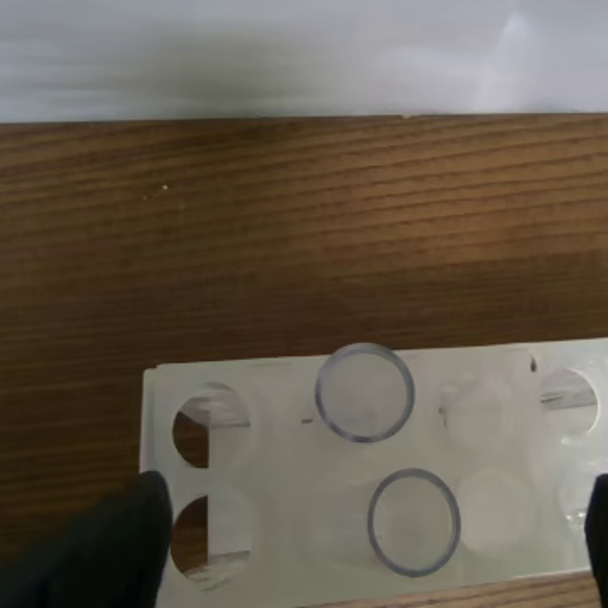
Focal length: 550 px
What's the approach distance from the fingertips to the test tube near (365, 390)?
3.8 centimeters.
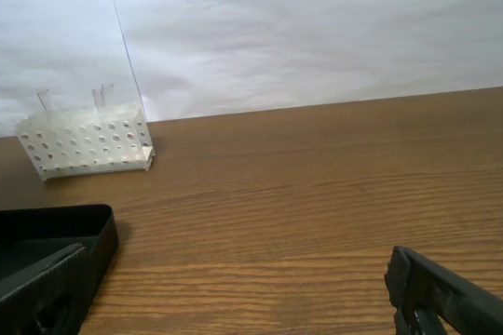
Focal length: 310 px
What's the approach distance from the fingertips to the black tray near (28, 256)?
18.0 centimeters.
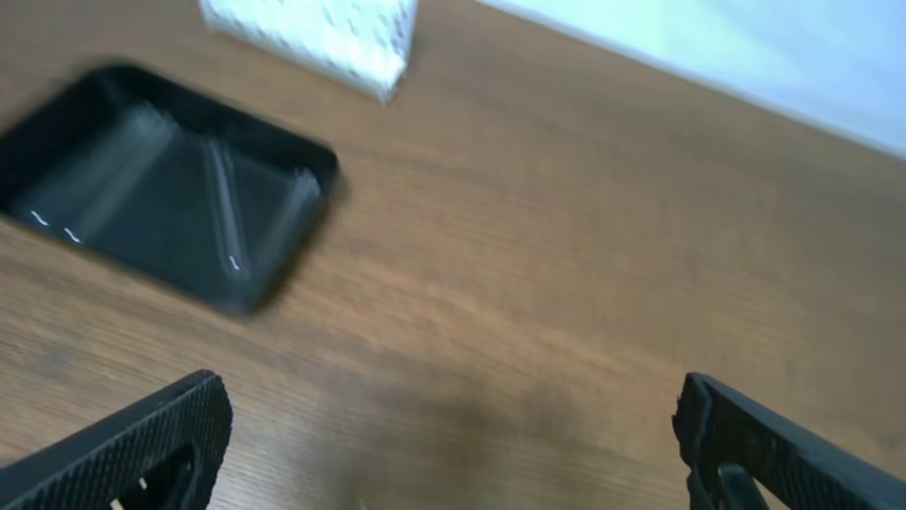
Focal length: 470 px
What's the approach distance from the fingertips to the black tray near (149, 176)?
23.4 centimeters.
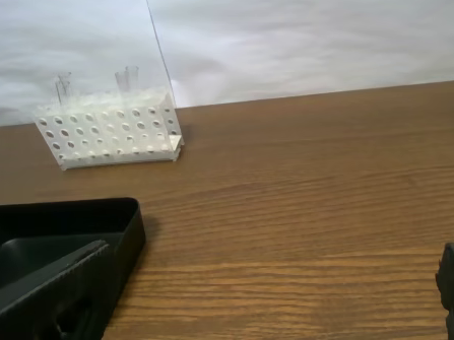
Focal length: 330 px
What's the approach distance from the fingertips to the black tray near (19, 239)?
20.4 centimeters.
